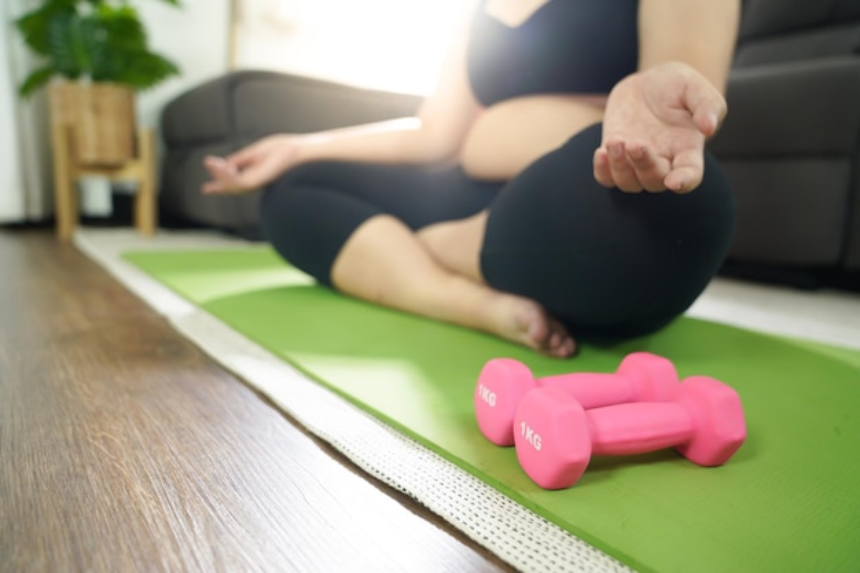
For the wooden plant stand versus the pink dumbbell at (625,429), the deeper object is the wooden plant stand.
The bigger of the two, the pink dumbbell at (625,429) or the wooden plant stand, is the wooden plant stand.
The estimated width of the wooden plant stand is 0.3 meters.
